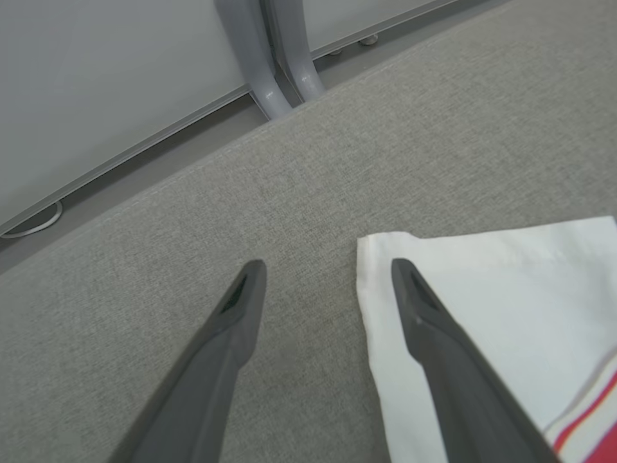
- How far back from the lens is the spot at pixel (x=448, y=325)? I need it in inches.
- 2.9 in
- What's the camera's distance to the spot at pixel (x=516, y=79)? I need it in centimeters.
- 18.2 cm
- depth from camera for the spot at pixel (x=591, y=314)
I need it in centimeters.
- 13.2 cm
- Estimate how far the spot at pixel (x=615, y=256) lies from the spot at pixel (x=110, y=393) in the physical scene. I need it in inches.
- 10.0 in
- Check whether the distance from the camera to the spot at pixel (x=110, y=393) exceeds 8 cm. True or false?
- True
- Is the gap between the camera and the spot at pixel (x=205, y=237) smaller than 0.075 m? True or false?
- False
